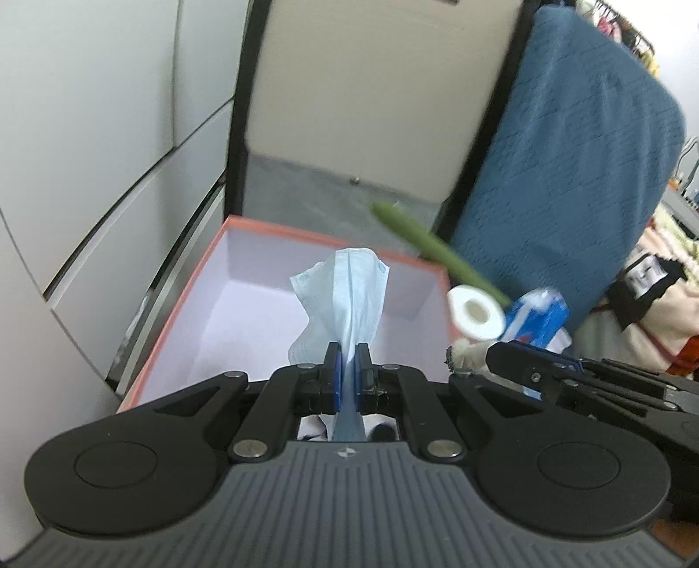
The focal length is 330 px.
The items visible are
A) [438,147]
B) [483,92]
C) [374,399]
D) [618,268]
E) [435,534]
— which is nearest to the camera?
[435,534]

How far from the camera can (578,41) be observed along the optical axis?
0.248 metres

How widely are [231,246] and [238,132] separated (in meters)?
0.163

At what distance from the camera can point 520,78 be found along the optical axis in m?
0.302

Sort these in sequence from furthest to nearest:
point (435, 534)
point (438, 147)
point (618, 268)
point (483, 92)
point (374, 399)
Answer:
point (618, 268), point (438, 147), point (483, 92), point (374, 399), point (435, 534)

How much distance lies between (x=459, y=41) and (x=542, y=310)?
15.45 inches

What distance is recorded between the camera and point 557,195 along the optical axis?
15.67 inches

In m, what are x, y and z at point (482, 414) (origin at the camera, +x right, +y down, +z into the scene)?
(0.032, 0.031, 0.069)

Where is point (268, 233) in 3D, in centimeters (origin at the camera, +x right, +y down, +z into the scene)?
(-10.8, -6.7, 42.6)

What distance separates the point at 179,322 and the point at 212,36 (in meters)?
0.523

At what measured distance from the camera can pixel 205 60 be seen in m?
0.464

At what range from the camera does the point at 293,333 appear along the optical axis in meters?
0.458

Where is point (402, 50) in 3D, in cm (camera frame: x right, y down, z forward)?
(6.3, -27.9, 31.9)

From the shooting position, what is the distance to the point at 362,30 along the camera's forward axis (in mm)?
308

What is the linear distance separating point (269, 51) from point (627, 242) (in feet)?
2.114

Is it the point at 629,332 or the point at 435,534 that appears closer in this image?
the point at 435,534

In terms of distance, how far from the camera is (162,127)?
0.426m

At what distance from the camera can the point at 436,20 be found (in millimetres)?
286

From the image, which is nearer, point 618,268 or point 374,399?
point 374,399

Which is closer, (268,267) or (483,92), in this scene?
(483,92)

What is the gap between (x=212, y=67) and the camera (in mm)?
513

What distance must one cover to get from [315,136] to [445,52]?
8.09 inches

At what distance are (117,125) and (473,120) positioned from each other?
460 millimetres
